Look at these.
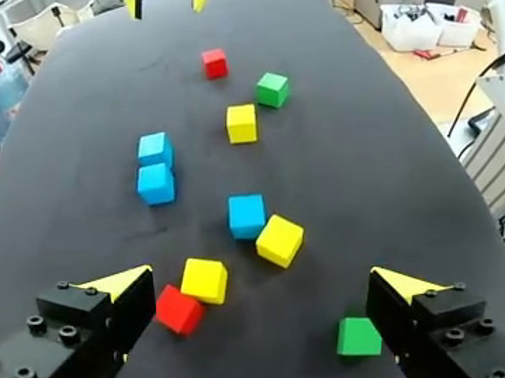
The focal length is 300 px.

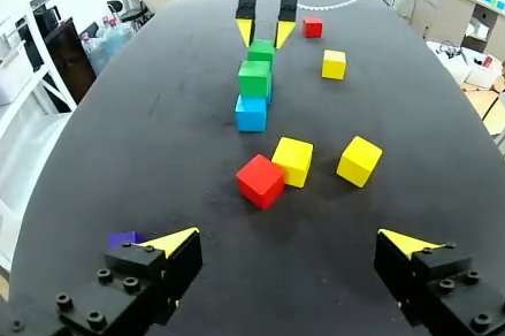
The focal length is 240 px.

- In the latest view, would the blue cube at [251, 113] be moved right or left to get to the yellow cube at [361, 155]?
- Right
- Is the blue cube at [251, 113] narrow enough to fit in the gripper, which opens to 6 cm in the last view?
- Yep
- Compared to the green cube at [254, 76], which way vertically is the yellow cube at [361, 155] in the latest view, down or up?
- Down
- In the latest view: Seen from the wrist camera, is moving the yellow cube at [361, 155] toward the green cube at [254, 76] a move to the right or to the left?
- Left
